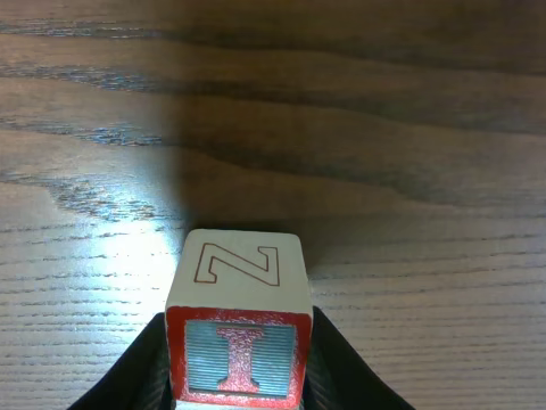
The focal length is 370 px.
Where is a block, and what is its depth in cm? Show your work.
Pixel: (238, 303)
Edge pixels: (166, 314), (311, 322)
Apparent span = sqrt((311 - 166)^2 + (322 - 314)^2) = 145 px
Physical span: about 2.9 cm
Depth = focal length * physical span / apparent span = 370 * 2.9 / 145 = 7.4 cm
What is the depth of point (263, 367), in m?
0.077
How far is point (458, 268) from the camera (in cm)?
10.6
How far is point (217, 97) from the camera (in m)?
0.090
